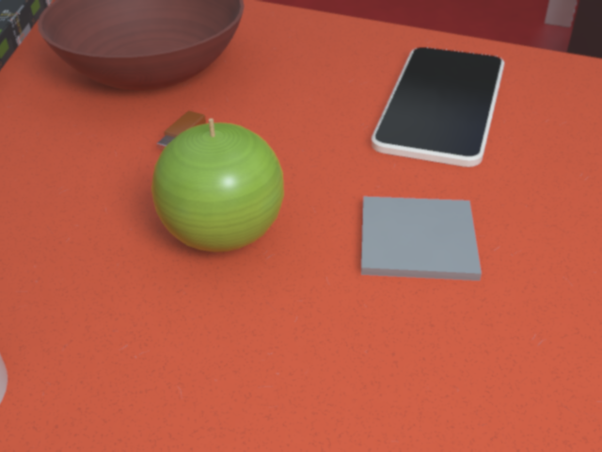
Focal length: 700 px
Between the bowl seen at (140, 37) and the phone seen at (440, 107), how far is it? Answer in a sentence.
The estimated distance from the bowl seen at (140, 37) to the phone seen at (440, 107) is 11.1 in.
Length of the straight line joining pixel (182, 155) and the tile seen at (419, 238)? Tell me briefly.
Pixel (182, 155) and the tile seen at (419, 238) are 5.7 in apart.
delta depth the bowl seen at (140, 37) vs the phone seen at (440, 107)? Answer in a sentence.
The bowl seen at (140, 37) sits deeper in the scene than the phone seen at (440, 107), by 4.1 in.
What is the depth value of the tile seen at (419, 238)? Answer in a sentence.
Relative to the camera, the tile seen at (419, 238) sits at a depth of 16.3 in.
